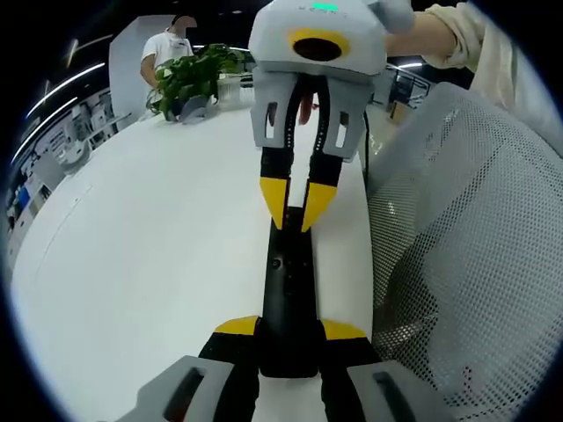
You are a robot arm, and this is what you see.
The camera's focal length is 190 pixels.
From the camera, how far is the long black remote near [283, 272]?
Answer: 0.140 m
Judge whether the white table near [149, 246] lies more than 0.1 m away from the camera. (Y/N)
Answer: Y
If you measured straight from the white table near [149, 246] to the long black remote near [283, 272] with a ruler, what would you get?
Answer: 0.146 m
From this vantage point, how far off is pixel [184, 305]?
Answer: 0.122 m
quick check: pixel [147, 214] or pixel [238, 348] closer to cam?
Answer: pixel [238, 348]
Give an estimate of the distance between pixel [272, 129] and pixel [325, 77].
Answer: 0.056 m
